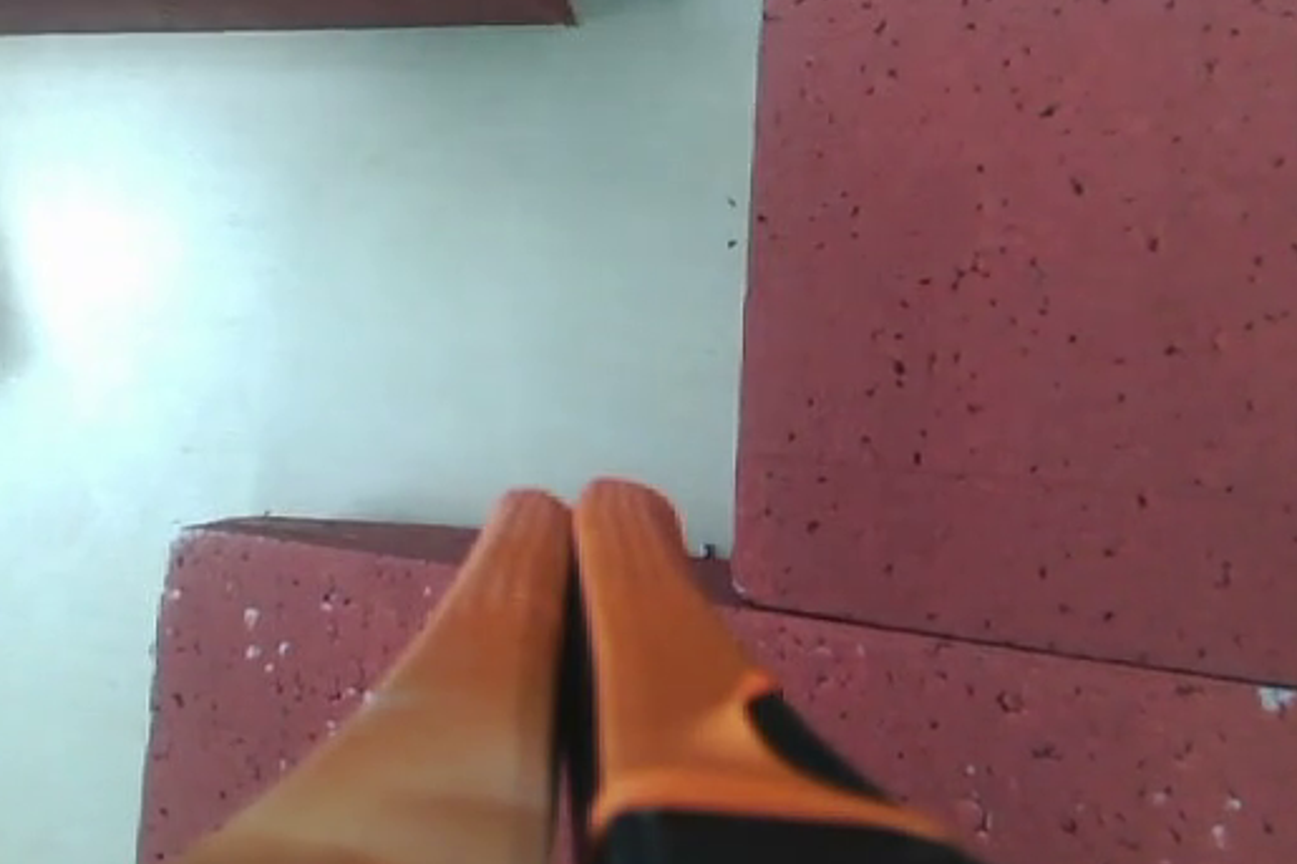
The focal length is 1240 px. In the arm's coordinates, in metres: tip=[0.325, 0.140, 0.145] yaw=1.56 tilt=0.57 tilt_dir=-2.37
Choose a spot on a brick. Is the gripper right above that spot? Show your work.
Brick: at (1071, 341)
Spot straight below the gripper: (819, 453)
Gap right in the picture ≈ 0.041 m
Gap up in the picture ≈ 0.021 m
Picture right, in the arm's axes = (cos(yaw), sin(yaw)) = (cos(1.56), sin(1.56)) = (0.011, 1.000)
Picture up, in the arm's axes = (-sin(yaw), cos(yaw)) = (-1.000, 0.011)
Move = gap right * picture right + gap up * picture up = 0.041 * (0.011, 1.000) + 0.021 * (-1.000, 0.011) = (-0.021, 0.041) m
Goal = tip + move = (0.325, 0.140) + (-0.021, 0.041) = (0.304, 0.181) m
Length of the move = sqrt((-0.021)^2 + 0.041^2) = 0.046 m
Lined up (within 0.02 m)? 0.046 >= 0.02, so no
